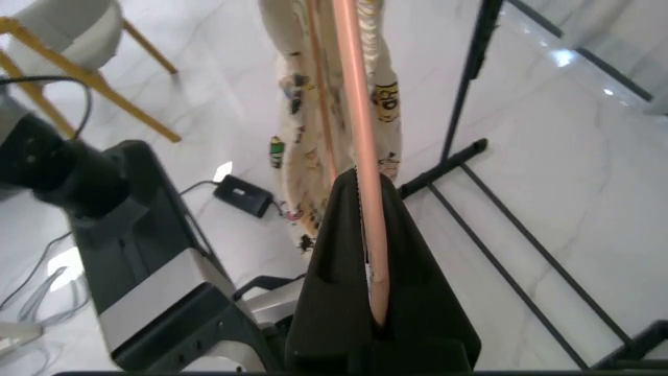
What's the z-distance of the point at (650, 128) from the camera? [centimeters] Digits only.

117.0

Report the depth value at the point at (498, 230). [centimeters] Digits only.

108.7

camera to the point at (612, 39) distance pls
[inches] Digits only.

48.8

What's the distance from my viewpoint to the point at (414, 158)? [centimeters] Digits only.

124.5

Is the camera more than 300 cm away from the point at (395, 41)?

no

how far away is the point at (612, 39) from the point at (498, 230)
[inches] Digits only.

34.3

